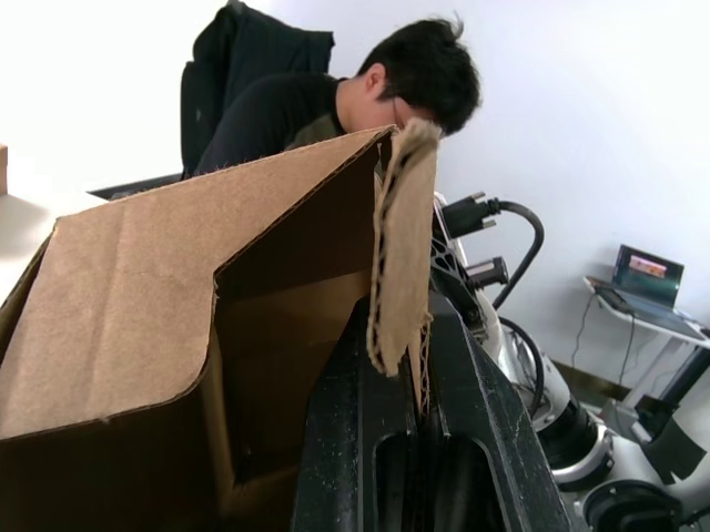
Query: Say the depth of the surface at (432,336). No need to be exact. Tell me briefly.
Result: 3 inches or so.
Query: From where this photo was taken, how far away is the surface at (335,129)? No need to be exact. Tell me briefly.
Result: That's 36 inches.
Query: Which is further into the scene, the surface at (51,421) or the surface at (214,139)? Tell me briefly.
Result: Farther: the surface at (214,139)
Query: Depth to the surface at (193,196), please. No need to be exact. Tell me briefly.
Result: It's about 4 inches away.
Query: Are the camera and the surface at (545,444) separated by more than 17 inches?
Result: no
